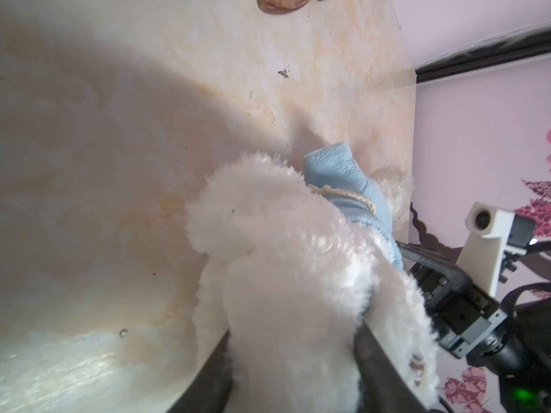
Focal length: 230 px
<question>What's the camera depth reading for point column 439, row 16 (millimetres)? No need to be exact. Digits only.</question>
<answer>494</answer>
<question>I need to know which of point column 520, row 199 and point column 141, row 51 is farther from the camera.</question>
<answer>point column 520, row 199</answer>
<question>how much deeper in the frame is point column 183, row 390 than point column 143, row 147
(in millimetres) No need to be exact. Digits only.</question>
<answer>26</answer>
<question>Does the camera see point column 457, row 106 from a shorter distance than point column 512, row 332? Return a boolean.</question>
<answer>False</answer>
